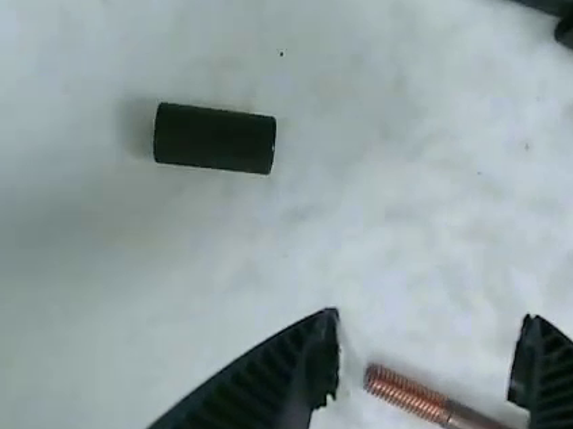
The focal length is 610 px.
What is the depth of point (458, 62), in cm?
20.8
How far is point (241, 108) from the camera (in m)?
0.187
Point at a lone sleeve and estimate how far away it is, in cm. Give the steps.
Position in the image: (214, 138)
Endpoints: (153, 131), (274, 146)
Apparent size = sqrt((274 - 153)**2 + (146 - 131)**2) = 122 px
Actual size ~ 3.3 cm
Depth = focal length * actual size / apparent size = 610 * 3.3 / 122 = 16.5 cm
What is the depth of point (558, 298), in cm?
21.3
